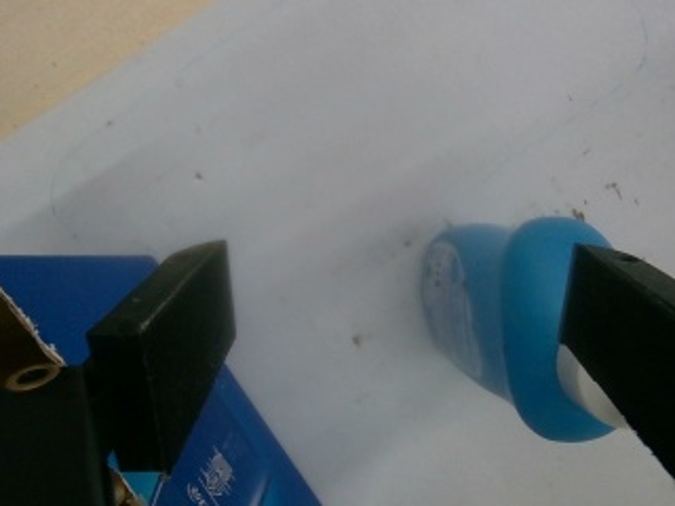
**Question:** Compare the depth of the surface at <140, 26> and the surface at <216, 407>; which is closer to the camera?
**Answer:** surface at <216, 407>

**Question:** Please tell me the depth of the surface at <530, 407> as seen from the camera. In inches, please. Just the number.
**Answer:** 6.3

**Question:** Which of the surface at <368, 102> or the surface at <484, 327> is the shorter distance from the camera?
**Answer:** surface at <484, 327>

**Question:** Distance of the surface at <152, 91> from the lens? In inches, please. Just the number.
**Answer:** 12.3

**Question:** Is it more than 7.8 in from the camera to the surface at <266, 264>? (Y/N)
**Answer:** Y

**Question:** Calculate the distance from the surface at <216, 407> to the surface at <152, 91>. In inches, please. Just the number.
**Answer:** 8.3

